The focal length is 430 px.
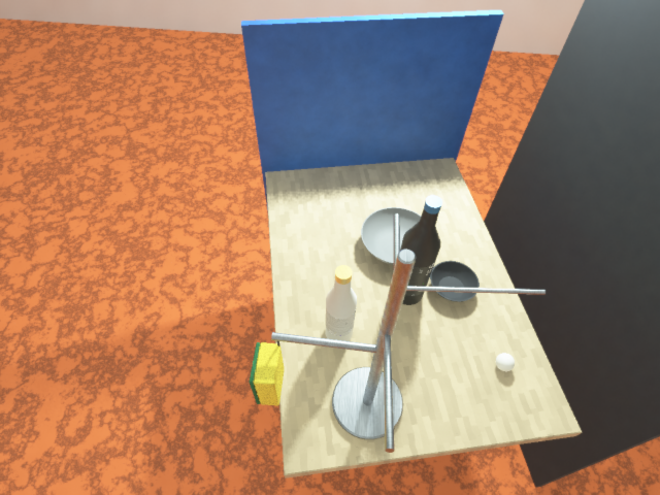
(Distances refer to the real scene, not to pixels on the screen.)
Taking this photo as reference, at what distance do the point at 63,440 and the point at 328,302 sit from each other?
1254 mm

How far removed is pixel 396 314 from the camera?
1.781ft

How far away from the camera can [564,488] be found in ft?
4.628

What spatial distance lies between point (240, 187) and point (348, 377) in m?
1.578

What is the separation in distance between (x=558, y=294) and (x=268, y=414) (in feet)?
3.393

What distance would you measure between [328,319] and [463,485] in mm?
957

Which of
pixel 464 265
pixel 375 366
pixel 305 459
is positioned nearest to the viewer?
pixel 375 366

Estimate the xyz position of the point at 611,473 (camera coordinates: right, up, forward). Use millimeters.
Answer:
(944, -760, 1440)

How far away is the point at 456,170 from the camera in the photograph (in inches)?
49.77

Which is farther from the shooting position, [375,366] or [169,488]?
[169,488]

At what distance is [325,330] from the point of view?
3.039 ft

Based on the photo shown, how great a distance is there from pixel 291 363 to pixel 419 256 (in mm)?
343

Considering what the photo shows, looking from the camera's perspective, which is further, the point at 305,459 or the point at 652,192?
the point at 652,192

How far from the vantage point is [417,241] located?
32.45 inches

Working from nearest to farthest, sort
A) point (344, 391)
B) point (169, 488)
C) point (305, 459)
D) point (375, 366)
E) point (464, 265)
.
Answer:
point (375, 366)
point (305, 459)
point (344, 391)
point (464, 265)
point (169, 488)

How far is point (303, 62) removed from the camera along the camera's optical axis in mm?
998

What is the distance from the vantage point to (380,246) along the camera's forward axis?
3.536 ft

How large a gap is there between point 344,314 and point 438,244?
0.228 metres

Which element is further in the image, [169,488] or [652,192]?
[169,488]

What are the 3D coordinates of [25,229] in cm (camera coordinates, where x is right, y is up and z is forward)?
(-144.9, 8.6, 203.8)

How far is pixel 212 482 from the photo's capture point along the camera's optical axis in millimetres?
1402

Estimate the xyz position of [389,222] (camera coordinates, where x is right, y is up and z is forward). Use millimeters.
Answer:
(154, 66, 1114)

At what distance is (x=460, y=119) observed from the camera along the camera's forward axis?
1.188m
